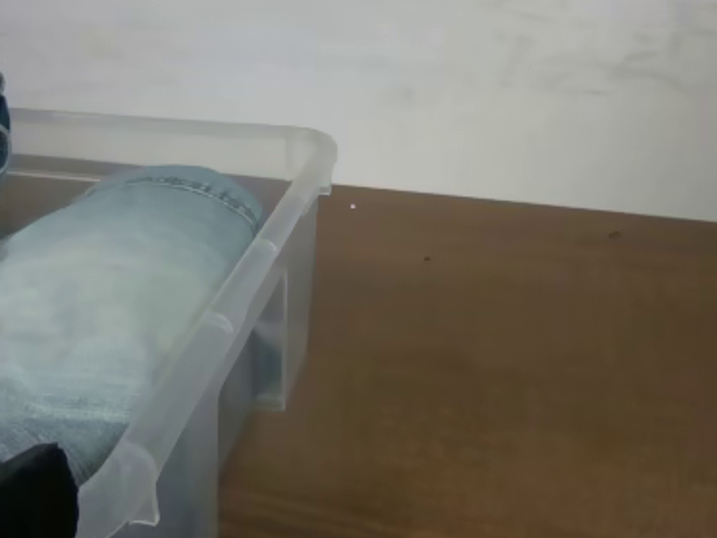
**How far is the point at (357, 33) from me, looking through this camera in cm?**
Approx. 56.7 centimeters.

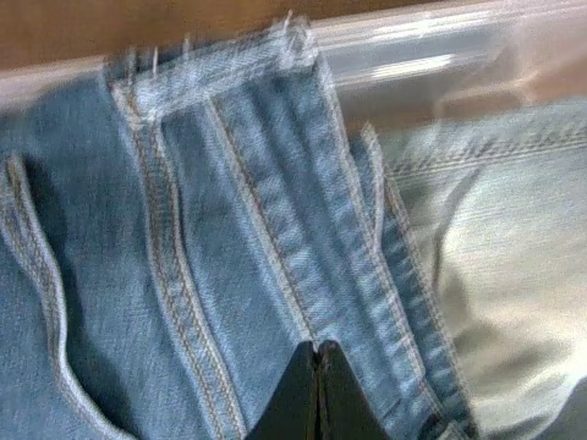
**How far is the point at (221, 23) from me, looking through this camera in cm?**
Approx. 26.9 centimeters.

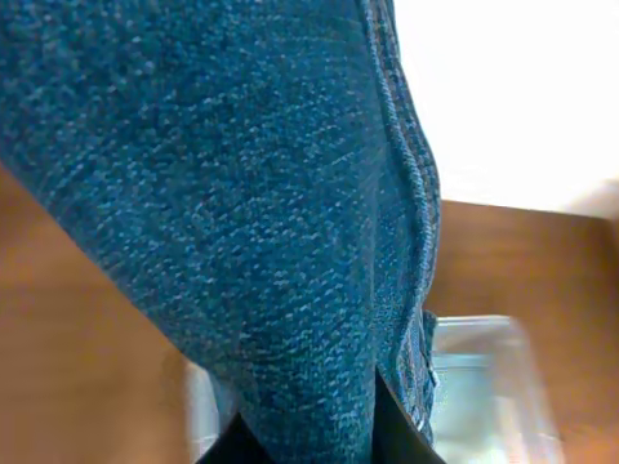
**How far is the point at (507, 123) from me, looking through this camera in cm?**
Approx. 55.1 centimeters.

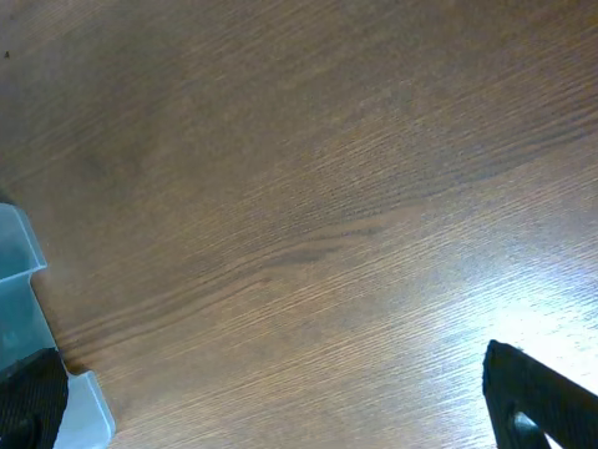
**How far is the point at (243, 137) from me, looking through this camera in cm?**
Approx. 33.4 centimeters.

